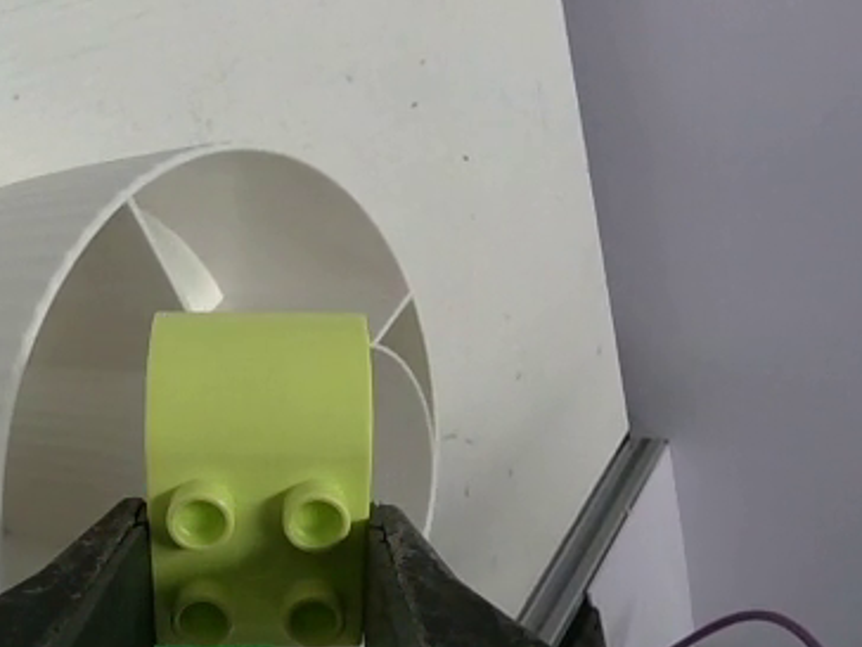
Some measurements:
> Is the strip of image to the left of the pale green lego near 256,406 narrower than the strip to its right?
yes
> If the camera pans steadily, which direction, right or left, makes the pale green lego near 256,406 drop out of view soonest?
right
